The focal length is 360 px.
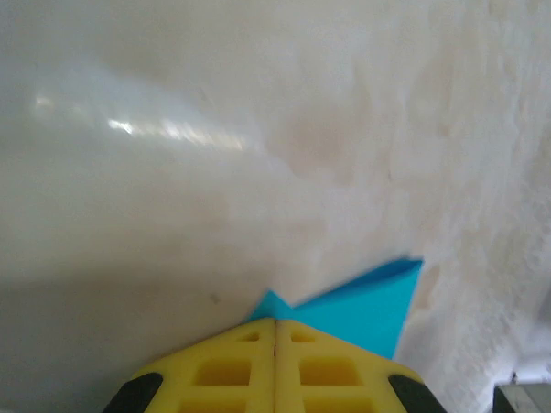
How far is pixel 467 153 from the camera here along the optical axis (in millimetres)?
152

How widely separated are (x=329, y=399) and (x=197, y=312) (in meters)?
0.03

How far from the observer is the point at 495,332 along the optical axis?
35.9 cm

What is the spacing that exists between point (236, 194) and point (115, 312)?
0.101 feet

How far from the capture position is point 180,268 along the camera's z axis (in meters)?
0.07

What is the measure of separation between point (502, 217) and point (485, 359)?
222 millimetres

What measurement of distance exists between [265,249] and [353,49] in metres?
0.05

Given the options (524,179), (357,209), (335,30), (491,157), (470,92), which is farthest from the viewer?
(524,179)

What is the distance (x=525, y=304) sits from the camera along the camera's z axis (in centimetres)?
44.9

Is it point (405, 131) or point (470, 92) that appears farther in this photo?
point (470, 92)

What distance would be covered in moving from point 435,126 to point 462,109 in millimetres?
22

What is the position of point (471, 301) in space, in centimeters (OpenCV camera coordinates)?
(13.3, 6.4, 24.3)

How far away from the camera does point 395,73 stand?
0.10 metres

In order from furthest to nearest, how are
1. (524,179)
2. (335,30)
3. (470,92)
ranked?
(524,179), (470,92), (335,30)

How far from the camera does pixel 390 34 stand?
0.09 meters

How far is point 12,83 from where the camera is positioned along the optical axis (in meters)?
0.04

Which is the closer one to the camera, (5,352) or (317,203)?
(5,352)

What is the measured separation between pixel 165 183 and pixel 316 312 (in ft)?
0.21

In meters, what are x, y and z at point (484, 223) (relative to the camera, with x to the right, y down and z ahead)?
(0.119, 0.010, 0.204)

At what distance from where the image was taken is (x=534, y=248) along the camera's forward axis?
356 millimetres

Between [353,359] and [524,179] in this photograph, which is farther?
[524,179]

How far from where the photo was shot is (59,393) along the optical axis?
0.06m

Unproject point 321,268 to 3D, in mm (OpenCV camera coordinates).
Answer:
(13, 18, 103)
